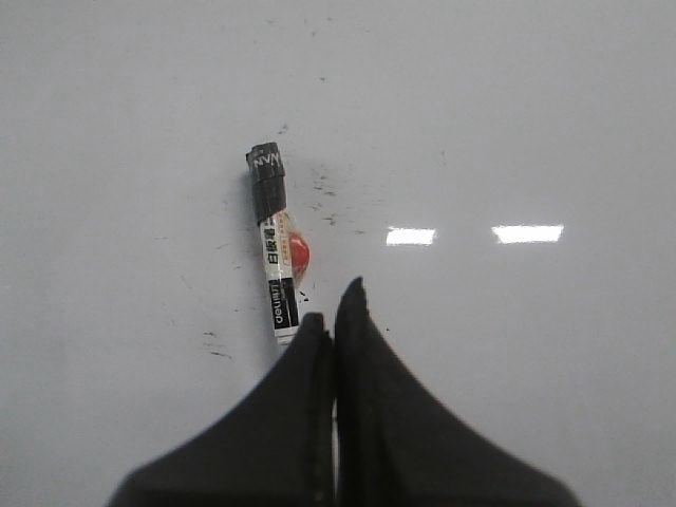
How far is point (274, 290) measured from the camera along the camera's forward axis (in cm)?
29.7

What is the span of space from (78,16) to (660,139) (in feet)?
1.238

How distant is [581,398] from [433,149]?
17.4 cm

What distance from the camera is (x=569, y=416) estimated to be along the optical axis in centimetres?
30.9

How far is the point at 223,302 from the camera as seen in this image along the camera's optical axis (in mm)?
323

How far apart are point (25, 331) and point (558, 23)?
1.265 ft

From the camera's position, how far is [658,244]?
0.315 metres

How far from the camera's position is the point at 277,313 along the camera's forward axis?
295 millimetres

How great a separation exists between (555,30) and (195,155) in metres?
0.242

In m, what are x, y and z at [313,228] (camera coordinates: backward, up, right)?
(-0.326, 0.001, -0.016)

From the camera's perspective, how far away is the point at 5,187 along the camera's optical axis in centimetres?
33.2

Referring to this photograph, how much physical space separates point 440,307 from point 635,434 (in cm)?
13.3

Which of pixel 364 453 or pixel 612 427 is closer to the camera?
pixel 364 453

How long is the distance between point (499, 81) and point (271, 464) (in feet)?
1.034

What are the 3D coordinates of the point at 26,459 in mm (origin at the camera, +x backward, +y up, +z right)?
(-316, -140, -189)

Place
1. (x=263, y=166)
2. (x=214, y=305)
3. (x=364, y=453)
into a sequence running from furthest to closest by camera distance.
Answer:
(x=214, y=305) > (x=263, y=166) > (x=364, y=453)

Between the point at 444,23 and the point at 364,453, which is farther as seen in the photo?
the point at 444,23

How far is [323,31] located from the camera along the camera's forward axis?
0.336 meters

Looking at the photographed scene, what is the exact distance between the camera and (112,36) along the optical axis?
339 mm

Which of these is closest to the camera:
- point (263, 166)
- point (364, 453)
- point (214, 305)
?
point (364, 453)

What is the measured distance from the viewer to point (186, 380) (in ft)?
1.047

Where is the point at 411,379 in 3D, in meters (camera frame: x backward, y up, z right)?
(-0.089, -0.026, 0.012)
